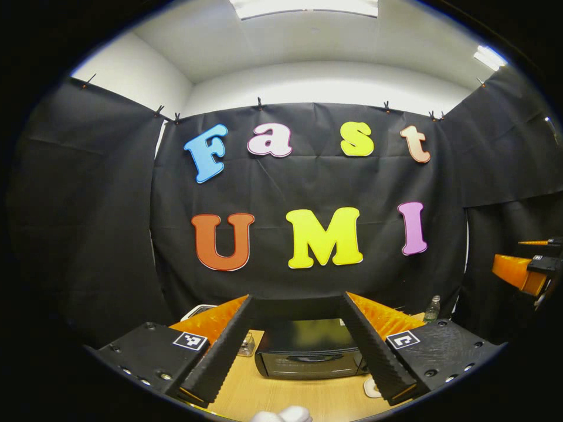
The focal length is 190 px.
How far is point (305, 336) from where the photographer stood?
0.397 metres

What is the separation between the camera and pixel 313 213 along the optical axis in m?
0.750

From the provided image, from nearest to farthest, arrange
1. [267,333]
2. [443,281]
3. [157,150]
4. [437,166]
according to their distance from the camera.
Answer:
1. [267,333]
2. [443,281]
3. [437,166]
4. [157,150]

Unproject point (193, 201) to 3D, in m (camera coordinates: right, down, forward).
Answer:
(-0.407, -0.052, 0.798)

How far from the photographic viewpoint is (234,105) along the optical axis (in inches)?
36.89

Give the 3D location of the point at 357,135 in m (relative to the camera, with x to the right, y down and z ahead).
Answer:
(0.358, -0.422, 0.783)

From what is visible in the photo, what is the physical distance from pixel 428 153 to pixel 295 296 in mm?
1043

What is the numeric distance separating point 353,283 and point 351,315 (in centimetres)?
67.9

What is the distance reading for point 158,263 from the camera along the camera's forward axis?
2.409 ft

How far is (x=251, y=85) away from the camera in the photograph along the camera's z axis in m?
0.979

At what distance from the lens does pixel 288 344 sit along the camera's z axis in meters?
0.361

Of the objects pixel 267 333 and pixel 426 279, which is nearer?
pixel 267 333

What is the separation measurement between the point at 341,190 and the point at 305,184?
6.07 inches

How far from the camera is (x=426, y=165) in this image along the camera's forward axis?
72.2 cm

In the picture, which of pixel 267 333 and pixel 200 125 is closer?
pixel 267 333

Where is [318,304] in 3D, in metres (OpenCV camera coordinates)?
(0.145, 0.439, 0.672)

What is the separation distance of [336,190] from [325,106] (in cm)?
52.4

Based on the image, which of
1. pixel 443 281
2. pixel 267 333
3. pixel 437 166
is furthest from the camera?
pixel 437 166

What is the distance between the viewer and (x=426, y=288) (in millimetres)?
632

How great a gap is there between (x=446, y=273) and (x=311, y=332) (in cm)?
72.3

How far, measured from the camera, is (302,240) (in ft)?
2.406

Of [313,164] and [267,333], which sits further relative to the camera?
[313,164]

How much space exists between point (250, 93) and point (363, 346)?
130.6 centimetres
